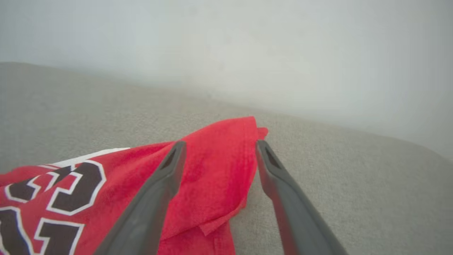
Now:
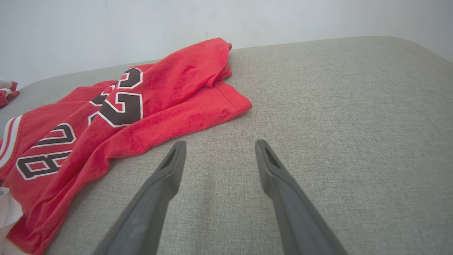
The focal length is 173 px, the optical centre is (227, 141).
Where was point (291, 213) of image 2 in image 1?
on the gripper
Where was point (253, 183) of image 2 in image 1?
out of view
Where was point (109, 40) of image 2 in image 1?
[102, 28]
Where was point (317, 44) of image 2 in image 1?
[375, 150]
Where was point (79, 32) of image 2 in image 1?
[66, 9]
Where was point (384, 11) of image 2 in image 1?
out of view
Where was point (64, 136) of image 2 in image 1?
out of view
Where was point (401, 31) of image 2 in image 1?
out of view
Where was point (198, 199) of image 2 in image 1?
out of view
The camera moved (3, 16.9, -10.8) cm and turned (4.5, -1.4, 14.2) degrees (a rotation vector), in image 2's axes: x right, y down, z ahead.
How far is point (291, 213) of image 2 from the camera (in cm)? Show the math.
Same point in image 1: it moves with the camera, so can't triangulate
Depth by eye ≈ 6.5 cm
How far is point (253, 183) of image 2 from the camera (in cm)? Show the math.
Same point in image 1: out of view, so can't triangulate
Depth by eye ≈ 15.5 cm
